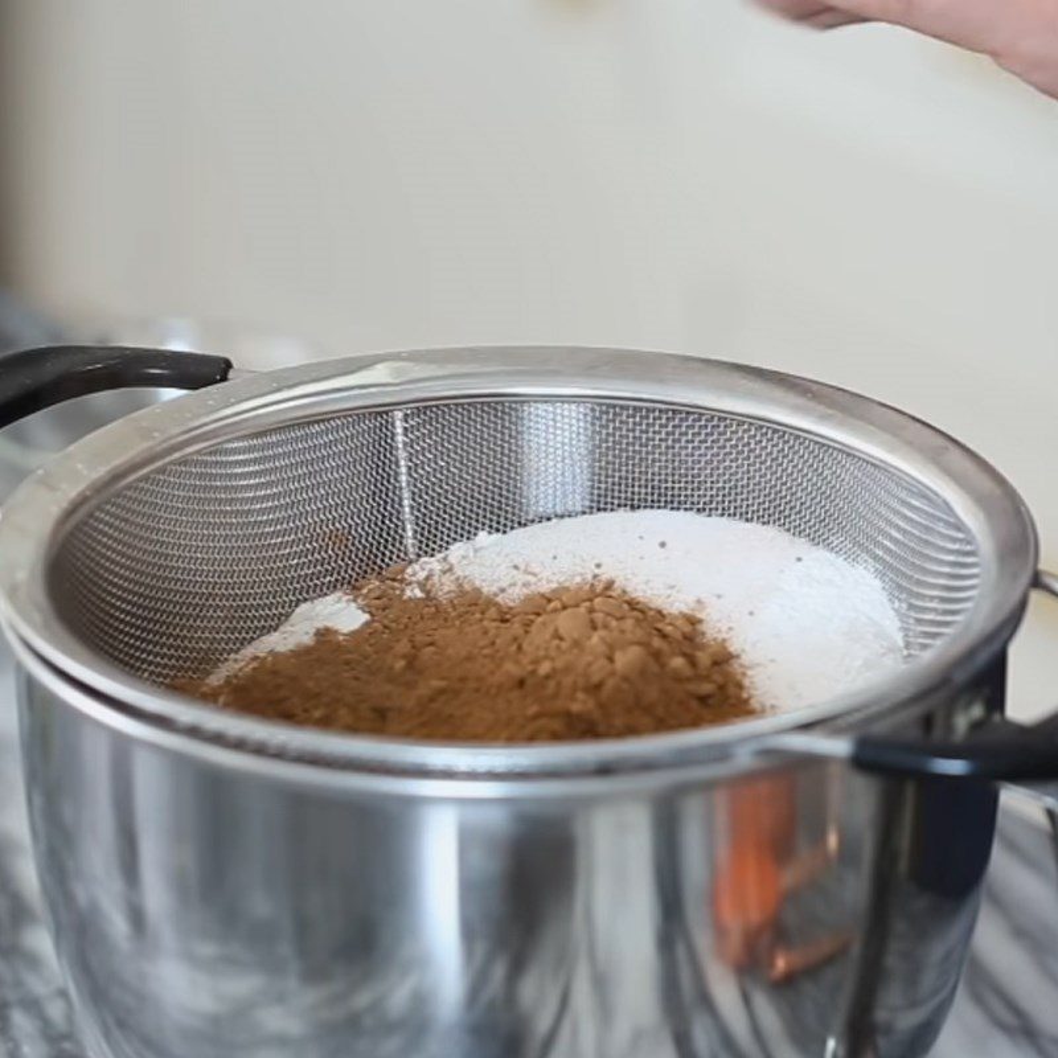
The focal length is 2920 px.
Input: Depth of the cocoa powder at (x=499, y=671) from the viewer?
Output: 22.6 inches.
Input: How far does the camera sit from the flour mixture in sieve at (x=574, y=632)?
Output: 22.7 inches.
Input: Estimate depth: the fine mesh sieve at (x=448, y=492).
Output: 26.1 inches.
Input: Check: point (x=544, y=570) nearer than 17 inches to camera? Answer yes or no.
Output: No.
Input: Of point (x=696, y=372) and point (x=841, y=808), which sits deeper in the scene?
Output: Point (x=696, y=372).
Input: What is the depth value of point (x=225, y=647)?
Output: 24.9 inches.
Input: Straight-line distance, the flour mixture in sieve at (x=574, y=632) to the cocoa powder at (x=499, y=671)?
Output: 0.7 inches.
